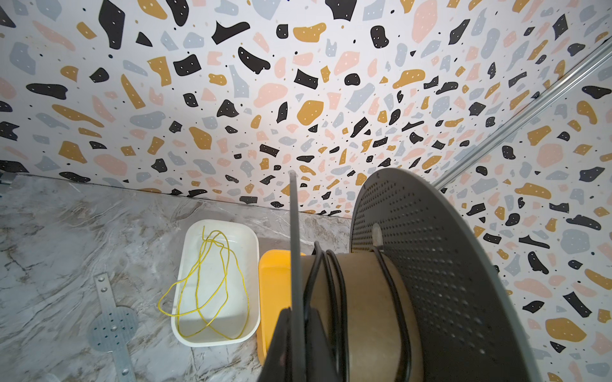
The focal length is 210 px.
[request] Pick the farther one: the spot at pixel [60, 355] or the spot at pixel [127, 243]. Answer in a sentence.
[reply] It would be the spot at pixel [127, 243].
[request] What's the spatial distance between the spot at pixel [306, 207] and the spot at pixel [421, 84]? Tell me briefly.
[reply] Estimated: 47.8cm.
[request] Let me know how far beyond the spot at pixel [421, 84] the spot at pixel [306, 207] sits along the viewing direction. Tell me briefly.
[reply] By about 28.2cm.
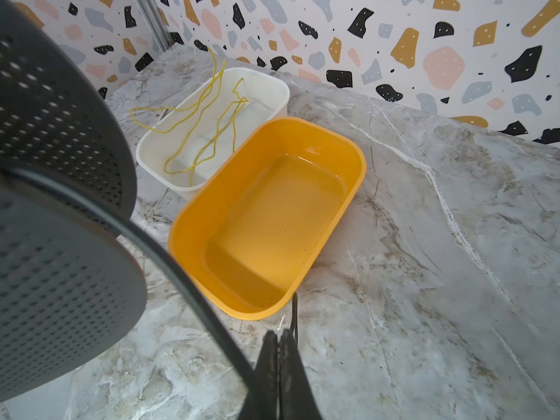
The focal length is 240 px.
[request] Pick the farther one: the spot at pixel [303, 331] or the spot at pixel [28, 158]. Answer in a sentence.
[reply] It would be the spot at pixel [303, 331].
[request] What's the spatial distance between the spot at pixel [28, 158] and the spot at pixel [441, 393]? Tell me briefly.
[reply] Estimated: 34.3cm.
[request] Let me know how far beyond the spot at pixel [441, 393] the spot at pixel [406, 64] sits along the viewing direction. Tell me briefly.
[reply] By about 16.2cm.
